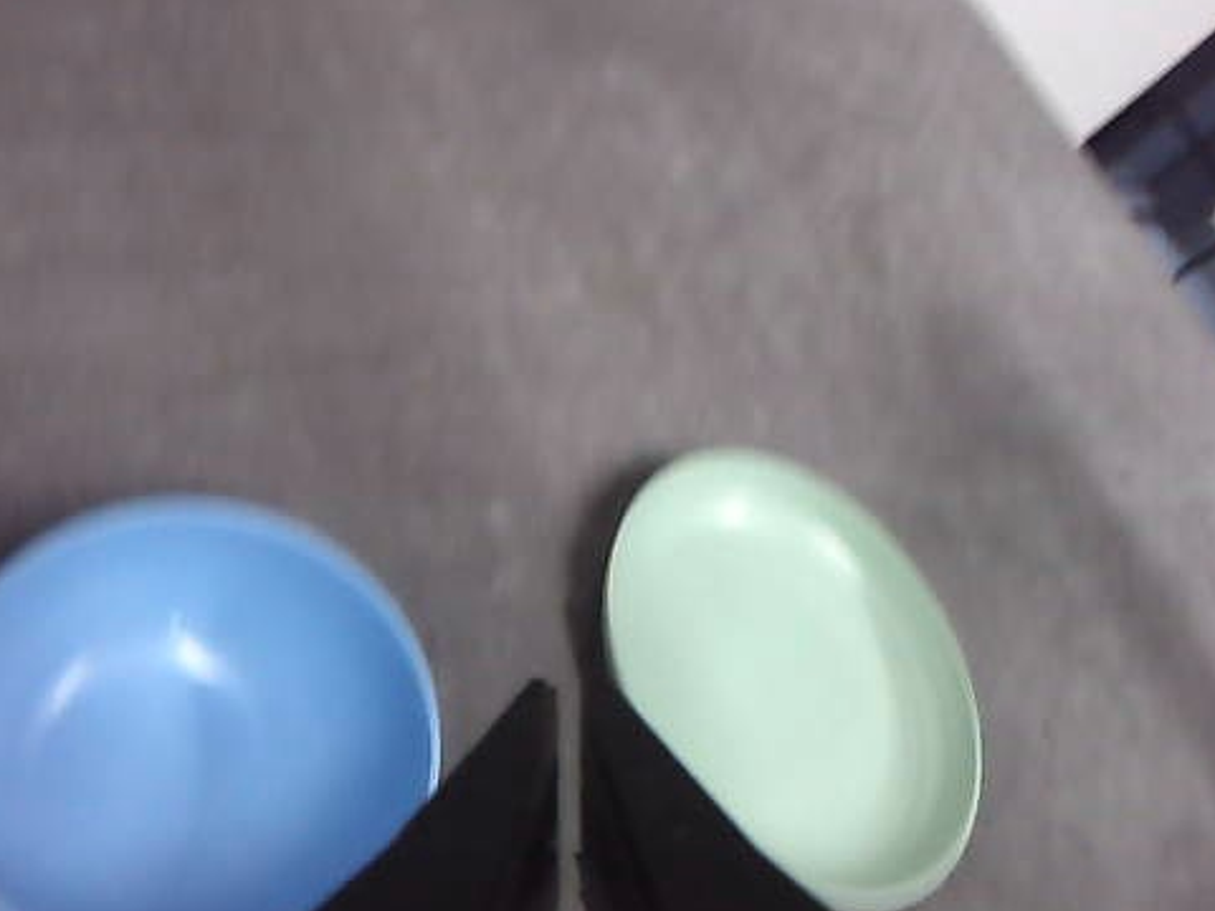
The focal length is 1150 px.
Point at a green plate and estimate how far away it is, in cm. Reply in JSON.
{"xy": [785, 649], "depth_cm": 52.0}
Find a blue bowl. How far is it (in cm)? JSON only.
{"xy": [183, 714], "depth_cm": 36.3}
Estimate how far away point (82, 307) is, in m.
0.421
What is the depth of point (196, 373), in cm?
43.3
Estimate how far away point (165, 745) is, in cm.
35.6
